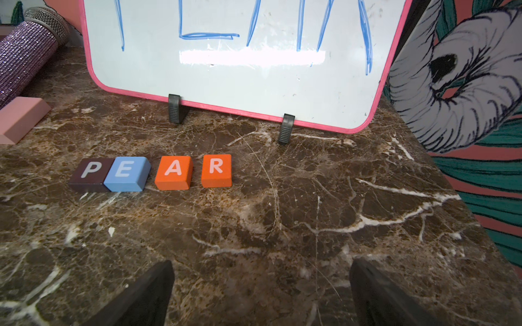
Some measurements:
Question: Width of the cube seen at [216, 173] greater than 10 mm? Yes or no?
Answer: Yes.

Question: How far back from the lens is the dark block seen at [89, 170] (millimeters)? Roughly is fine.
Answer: 173 mm.

